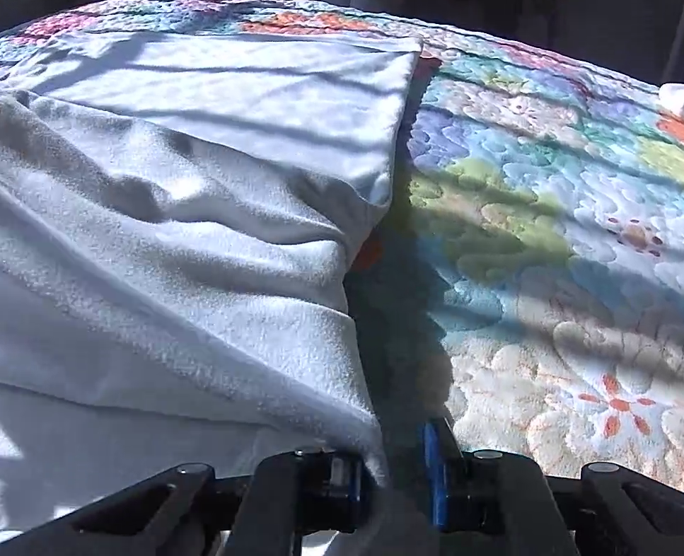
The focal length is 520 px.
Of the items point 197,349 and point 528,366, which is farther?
point 528,366

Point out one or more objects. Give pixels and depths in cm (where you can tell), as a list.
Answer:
- bed (581,276): 28.2 cm
- white garment (122,219)

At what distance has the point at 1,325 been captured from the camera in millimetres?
172

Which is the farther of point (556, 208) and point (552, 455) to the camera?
point (556, 208)

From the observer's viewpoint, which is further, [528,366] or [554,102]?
[554,102]

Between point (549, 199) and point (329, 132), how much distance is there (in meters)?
0.165

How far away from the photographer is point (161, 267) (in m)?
0.160

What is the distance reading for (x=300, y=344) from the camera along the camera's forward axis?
0.506ft

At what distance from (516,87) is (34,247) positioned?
1.794 feet

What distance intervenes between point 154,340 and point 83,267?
0.029 metres

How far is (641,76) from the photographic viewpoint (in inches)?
39.51

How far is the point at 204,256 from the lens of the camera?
169 mm

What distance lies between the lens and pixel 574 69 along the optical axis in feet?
2.203

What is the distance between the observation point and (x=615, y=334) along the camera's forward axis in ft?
0.803

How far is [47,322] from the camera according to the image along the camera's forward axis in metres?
0.170

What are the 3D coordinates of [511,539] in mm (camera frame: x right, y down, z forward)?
(23, 36, 63)

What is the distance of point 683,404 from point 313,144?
283mm

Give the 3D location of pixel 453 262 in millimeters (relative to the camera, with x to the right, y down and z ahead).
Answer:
(60, -9, 280)
